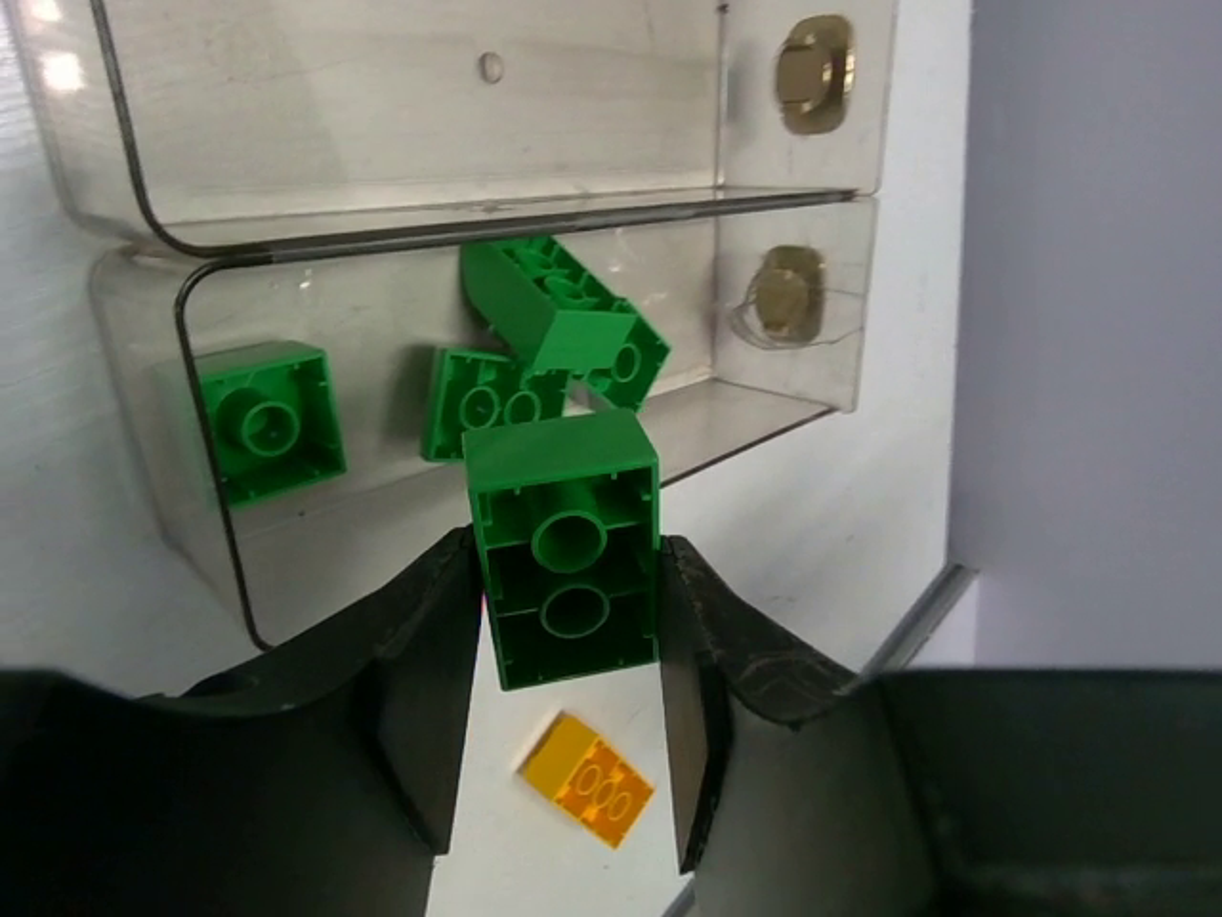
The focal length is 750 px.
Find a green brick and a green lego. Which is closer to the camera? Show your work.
Green brick: at (541, 300), depth ≈ 20.4 cm
Green lego: at (270, 402), depth ≈ 17.0 cm
Compare the depths: 17.0 < 20.4
Answer: green lego
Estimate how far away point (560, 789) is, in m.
0.299
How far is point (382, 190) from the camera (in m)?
0.202
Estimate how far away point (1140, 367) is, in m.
0.499
